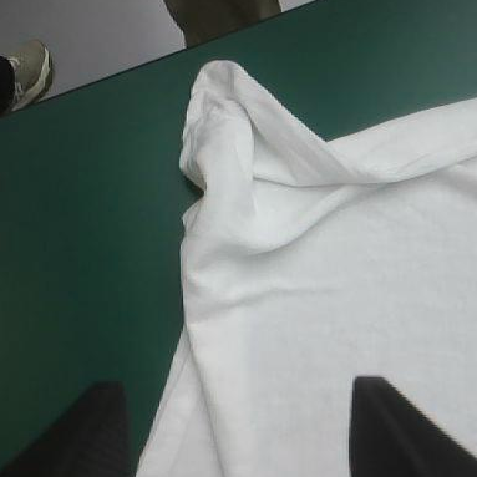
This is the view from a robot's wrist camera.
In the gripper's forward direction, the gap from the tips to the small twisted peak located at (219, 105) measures 15 inches.
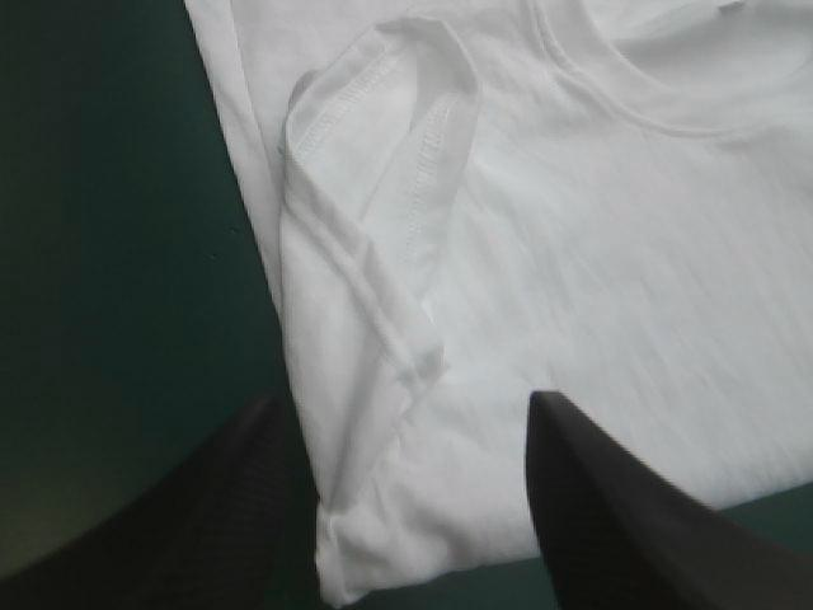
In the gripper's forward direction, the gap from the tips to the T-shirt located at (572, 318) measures 6 inches.
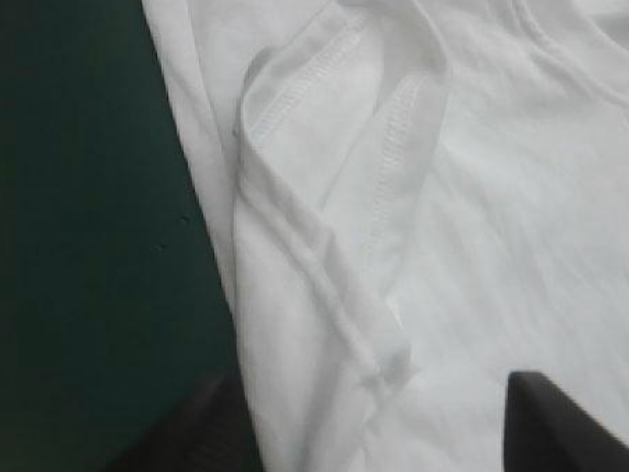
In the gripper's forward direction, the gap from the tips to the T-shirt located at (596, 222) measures 7 inches.
